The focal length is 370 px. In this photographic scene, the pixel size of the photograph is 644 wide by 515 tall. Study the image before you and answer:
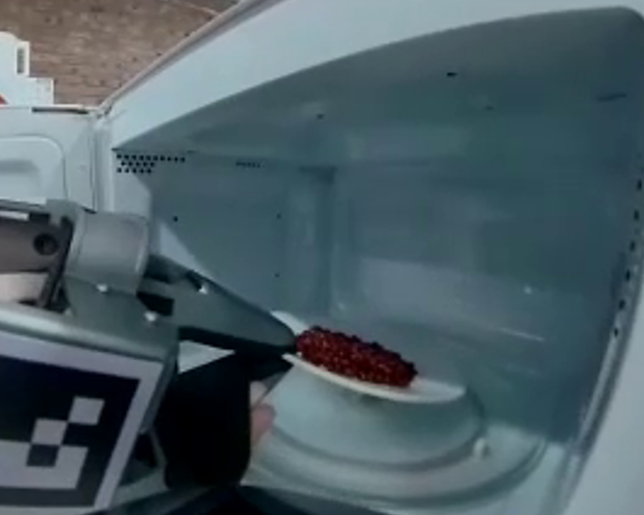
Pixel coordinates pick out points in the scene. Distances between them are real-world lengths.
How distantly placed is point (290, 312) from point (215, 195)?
16.8 cm

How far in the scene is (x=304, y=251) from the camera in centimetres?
41.9

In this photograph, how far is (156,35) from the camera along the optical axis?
5.344 ft

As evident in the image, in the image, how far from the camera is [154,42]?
1629 mm

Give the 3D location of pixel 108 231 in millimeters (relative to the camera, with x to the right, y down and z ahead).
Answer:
(-72, -10, 112)

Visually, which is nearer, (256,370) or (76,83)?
(256,370)

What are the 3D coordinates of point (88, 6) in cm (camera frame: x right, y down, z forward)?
(-104.1, -126.3, 137.8)

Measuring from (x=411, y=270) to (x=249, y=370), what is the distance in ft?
0.834

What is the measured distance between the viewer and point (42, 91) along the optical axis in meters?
0.924

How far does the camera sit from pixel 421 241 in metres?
0.377

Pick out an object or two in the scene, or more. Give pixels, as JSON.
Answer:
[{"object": "red food", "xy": [358, 355]}, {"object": "glass turntable", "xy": [392, 438]}]

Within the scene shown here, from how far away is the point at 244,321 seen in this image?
17.2 centimetres

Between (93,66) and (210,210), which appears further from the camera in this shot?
(93,66)

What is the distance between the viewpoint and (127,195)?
251 mm

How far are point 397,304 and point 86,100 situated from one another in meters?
1.770

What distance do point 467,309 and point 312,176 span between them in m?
0.210

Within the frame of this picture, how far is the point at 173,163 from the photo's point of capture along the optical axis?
0.277m
